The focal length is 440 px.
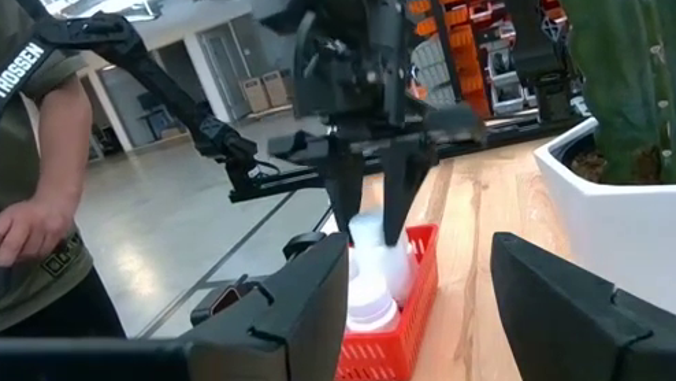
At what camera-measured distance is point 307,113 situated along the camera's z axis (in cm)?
31.5

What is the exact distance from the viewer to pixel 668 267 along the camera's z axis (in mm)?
209

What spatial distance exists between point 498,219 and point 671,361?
18.82 inches

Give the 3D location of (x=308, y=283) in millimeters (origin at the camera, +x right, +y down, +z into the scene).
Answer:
(-5, 16, 77)

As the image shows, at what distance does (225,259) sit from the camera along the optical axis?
2.788m

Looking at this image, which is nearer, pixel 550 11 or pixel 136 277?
pixel 550 11

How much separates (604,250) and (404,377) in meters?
0.172

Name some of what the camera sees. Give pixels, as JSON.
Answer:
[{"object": "person", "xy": [4, 158]}]

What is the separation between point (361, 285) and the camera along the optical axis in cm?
33.4

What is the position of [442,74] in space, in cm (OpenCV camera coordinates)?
(59.4, -65.5, 244.9)

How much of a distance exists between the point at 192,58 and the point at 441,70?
3.399 metres

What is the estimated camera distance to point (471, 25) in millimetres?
2309

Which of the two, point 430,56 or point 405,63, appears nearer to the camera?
point 405,63

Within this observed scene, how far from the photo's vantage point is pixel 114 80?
16.358 ft

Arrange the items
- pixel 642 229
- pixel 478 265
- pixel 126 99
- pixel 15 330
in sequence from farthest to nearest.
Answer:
pixel 126 99, pixel 15 330, pixel 478 265, pixel 642 229

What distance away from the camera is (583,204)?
0.709 ft

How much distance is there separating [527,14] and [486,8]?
188.1 cm

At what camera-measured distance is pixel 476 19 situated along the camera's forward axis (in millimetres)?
2287
